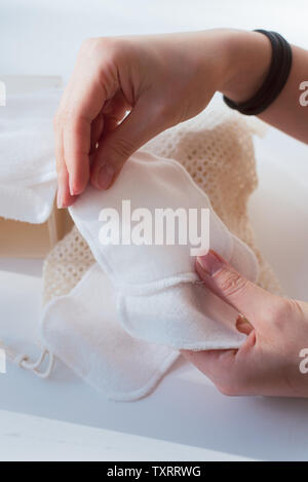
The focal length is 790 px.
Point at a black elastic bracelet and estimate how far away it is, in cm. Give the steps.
Location: (271, 78)
Edges: (249, 114), (286, 41)
Span in the image = sqrt((286 - 249)^2 + (114 - 41)^2) = 82 px
True span: about 5.8 cm
Depth = focal length * true span / span in the image = 790 * 5.8 / 82 = 55.9 cm
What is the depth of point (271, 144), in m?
0.672
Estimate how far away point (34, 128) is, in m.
0.542
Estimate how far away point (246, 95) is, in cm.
56.6
